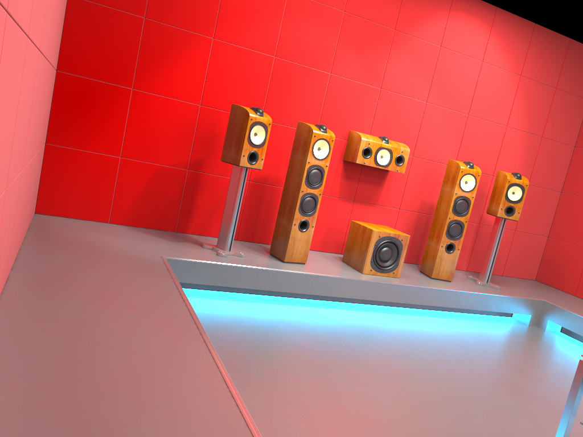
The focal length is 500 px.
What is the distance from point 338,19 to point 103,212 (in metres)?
2.39

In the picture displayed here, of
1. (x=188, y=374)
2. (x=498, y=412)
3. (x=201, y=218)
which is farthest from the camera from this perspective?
(x=201, y=218)

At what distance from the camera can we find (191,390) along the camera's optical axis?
165 centimetres

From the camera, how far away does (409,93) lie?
448 cm

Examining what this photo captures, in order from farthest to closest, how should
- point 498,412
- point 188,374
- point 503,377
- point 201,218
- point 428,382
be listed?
point 201,218, point 503,377, point 428,382, point 498,412, point 188,374

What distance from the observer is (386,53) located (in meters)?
4.32

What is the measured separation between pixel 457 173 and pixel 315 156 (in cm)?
138

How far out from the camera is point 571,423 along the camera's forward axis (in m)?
1.48

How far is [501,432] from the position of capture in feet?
7.85

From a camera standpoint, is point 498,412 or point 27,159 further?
point 498,412

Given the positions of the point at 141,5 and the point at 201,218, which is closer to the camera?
the point at 141,5

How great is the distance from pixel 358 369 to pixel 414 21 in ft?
10.1

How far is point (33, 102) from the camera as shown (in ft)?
7.11

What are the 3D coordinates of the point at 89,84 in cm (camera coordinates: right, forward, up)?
(-141, 351, 93)

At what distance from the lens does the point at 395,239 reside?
4013 mm

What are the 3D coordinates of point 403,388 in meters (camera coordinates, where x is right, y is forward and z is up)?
(0.59, 2.63, -0.89)

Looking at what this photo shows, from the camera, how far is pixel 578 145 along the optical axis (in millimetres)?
5356

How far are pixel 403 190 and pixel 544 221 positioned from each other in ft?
6.13

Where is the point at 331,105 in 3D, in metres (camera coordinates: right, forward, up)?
(0.33, 4.23, 0.95)

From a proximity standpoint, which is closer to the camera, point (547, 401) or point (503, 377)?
point (547, 401)

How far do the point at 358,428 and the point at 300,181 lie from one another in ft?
6.32

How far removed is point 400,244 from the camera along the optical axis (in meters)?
4.04

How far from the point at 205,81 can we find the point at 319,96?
96 cm
